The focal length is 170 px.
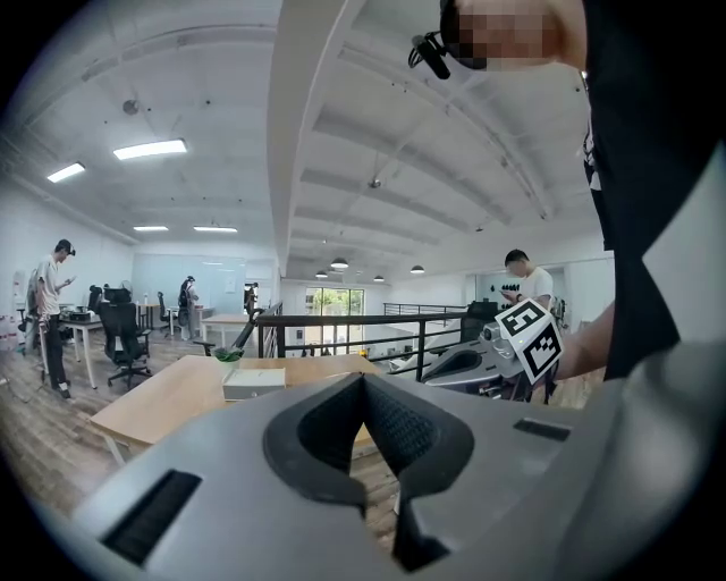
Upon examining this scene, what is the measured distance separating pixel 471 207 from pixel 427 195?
1.491 m

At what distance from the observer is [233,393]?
0.508m

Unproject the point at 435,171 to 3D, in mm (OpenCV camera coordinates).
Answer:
(1470, -2400, 2911)

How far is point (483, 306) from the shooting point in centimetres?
161.0

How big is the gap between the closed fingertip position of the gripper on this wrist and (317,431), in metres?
0.056

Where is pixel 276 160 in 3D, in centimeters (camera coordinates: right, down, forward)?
(-65.8, -99.4, 104.4)

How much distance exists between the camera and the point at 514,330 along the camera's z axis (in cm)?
17.6

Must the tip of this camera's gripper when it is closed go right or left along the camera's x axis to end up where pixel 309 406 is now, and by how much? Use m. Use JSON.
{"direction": "left", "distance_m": 0.032}

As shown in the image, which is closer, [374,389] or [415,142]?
[374,389]

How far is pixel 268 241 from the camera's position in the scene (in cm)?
547.9

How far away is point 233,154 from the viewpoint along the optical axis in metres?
2.346

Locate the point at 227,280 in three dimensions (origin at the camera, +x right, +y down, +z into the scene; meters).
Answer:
(-4.390, -0.306, 4.735)

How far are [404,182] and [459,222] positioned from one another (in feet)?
9.781

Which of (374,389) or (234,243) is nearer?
(374,389)

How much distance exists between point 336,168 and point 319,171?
15.87 inches

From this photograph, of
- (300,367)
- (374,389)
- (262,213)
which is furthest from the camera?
(262,213)

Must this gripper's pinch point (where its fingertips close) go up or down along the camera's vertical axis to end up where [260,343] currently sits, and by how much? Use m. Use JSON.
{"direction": "down", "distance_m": 0.345}

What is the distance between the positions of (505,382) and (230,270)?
6536mm

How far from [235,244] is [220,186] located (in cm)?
220.0

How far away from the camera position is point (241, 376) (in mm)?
589

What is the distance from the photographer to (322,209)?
16.033 feet

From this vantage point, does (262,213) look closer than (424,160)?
No

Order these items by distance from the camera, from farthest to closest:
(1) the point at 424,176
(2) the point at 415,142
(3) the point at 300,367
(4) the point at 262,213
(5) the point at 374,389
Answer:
1. (4) the point at 262,213
2. (1) the point at 424,176
3. (2) the point at 415,142
4. (3) the point at 300,367
5. (5) the point at 374,389

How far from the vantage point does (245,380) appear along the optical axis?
0.561 metres

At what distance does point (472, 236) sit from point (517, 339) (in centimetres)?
691.9

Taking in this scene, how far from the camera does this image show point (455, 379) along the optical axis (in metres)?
0.195

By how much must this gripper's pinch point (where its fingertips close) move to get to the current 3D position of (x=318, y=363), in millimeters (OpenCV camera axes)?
(-292, 421, 926)
